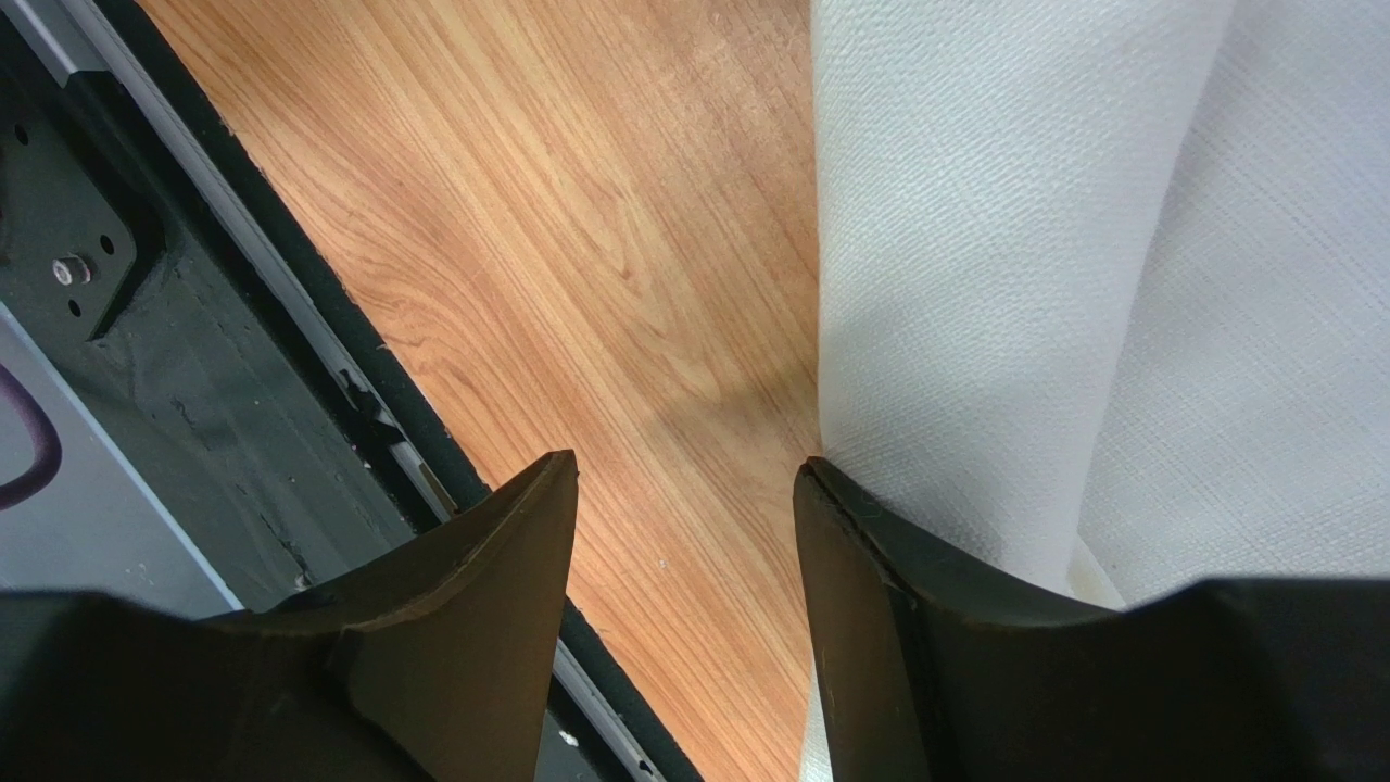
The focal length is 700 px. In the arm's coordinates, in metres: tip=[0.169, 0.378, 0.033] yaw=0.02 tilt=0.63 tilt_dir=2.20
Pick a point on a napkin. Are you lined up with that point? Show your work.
Napkin: at (1045, 244)
Where the gripper would land if lowered straight down: (715, 434)
Error right in the picture ~ 0.062 m
Error up in the picture ~ 0.050 m
Picture right, in the arm's axes = (cos(yaw), sin(yaw)) = (cos(0.02), sin(0.02)) = (1.000, 0.020)
Picture up, in the arm's axes = (-sin(yaw), cos(yaw)) = (-0.020, 1.000)
Move = error right * picture right + error up * picture up = 0.062 * (1.000, 0.020) + 0.050 * (-0.020, 1.000) = (0.061, 0.051) m
New position = tip + move = (0.169, 0.378) + (0.061, 0.051) = (0.230, 0.429) m
Distance to move = sqrt(0.061**2 + 0.051**2) = 0.080 m
Lined up (within 0.02 m)? 0.080 >= 0.02, so no
